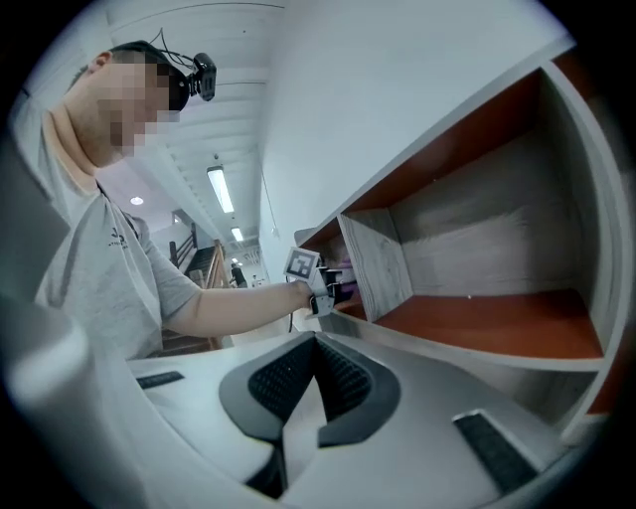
camera-to-point at (189, 245) distance (inches) = 161
camera depth of the point at (366, 226) (inches) = 11
nearest pick (the point at (345, 281), the point at (326, 344)) = point at (326, 344)
distance camera to the point at (308, 310) (inches) = 13
3D distance between the point at (397, 193) and the point at (366, 226) (inches) = 3
spatial distance the point at (326, 344) to the point at (417, 129) (inches) = 14
the point at (417, 129) z distance from camera (inches) = 8
the point at (397, 193) depth (from camera) (inches) = 9
